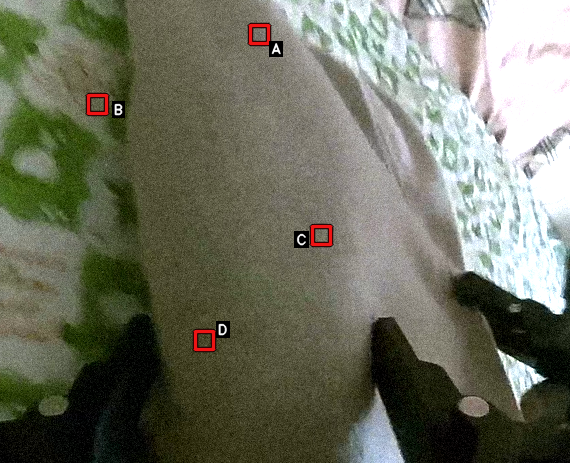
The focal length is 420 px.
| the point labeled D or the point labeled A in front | the point labeled D |
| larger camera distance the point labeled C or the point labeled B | the point labeled B |
